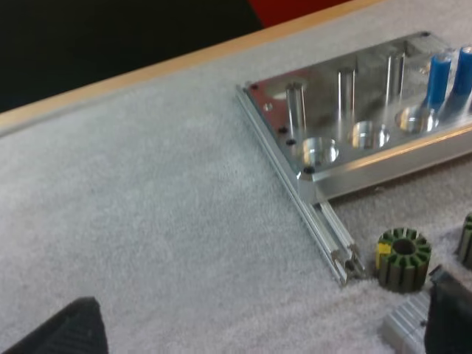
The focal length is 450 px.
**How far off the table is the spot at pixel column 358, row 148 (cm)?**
5.2 cm

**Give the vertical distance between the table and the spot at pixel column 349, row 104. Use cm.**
6.0 cm

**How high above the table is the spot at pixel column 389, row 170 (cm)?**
3.0 cm

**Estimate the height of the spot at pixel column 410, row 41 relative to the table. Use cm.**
5.6 cm

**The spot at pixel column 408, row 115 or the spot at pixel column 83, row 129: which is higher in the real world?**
The spot at pixel column 408, row 115

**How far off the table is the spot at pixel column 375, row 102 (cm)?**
5.3 cm

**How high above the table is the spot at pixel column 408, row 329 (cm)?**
2.6 cm

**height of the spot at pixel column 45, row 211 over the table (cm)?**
0.0 cm

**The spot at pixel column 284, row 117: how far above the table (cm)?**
5.4 cm

